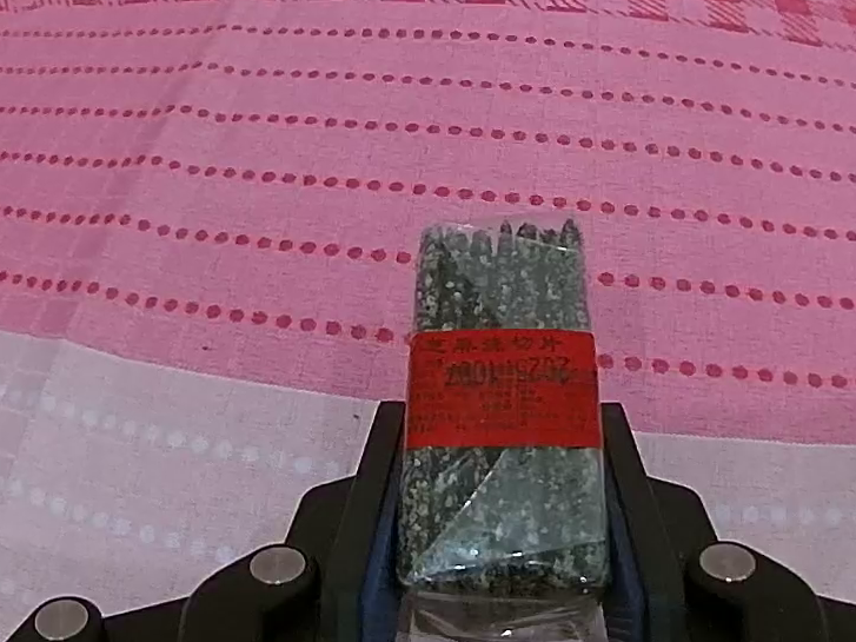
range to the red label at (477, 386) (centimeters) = 9.8
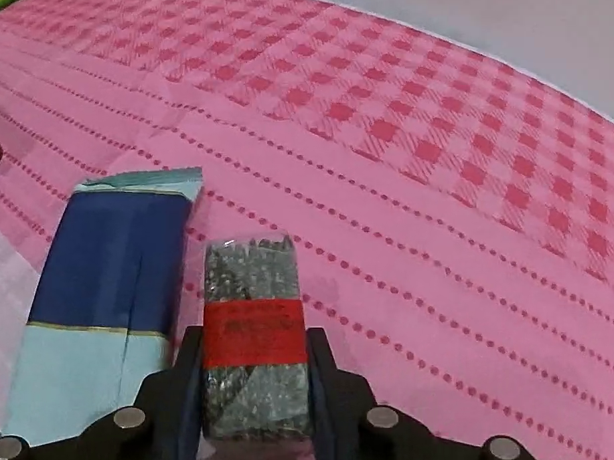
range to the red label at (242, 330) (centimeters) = 9.9
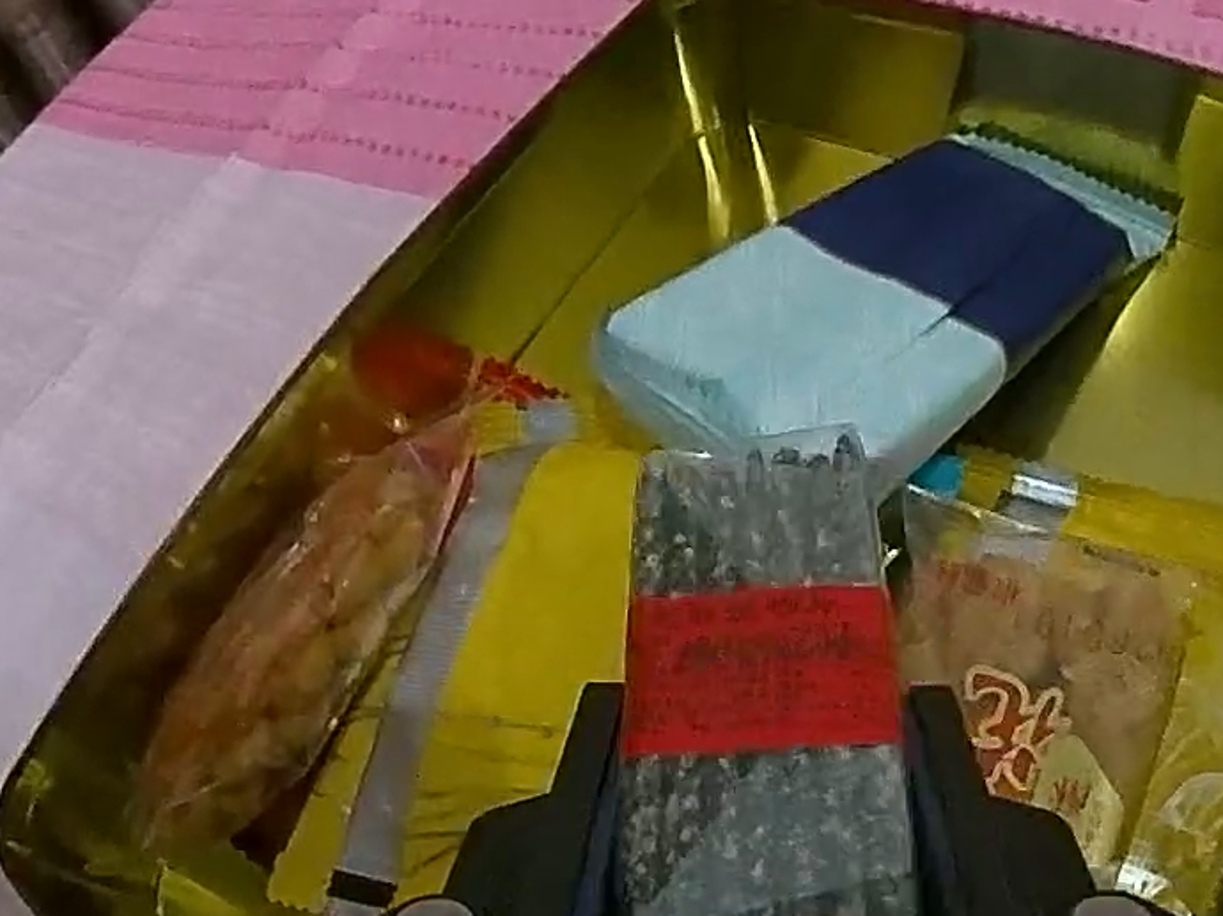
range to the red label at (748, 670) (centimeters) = 10.2
